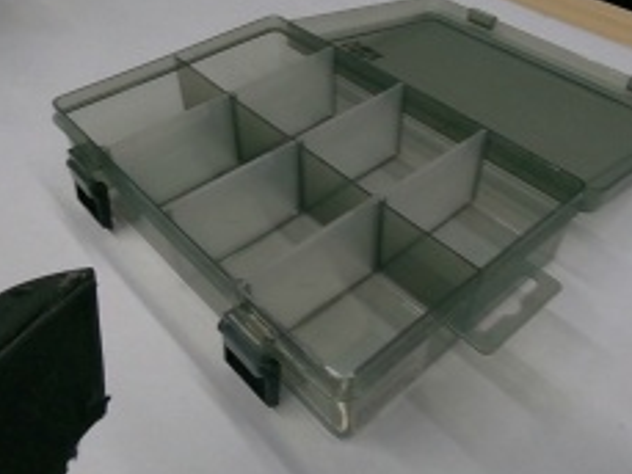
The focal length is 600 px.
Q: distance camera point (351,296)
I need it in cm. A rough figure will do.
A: 24 centimeters
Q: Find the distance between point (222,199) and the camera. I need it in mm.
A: 237 millimeters
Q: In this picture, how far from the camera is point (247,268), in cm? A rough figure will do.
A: 25 centimeters
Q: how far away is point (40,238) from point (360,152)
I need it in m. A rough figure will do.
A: 0.15 meters
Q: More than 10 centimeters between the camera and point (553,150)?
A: Yes
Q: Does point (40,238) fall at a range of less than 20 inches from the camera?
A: Yes
